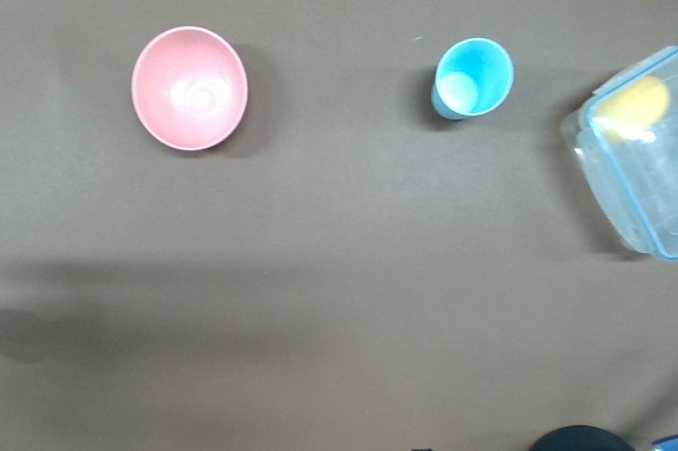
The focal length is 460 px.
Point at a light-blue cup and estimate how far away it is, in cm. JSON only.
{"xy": [475, 70], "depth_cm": 52.6}
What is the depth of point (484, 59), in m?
0.505
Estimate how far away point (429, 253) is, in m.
0.587
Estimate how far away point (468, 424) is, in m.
0.626
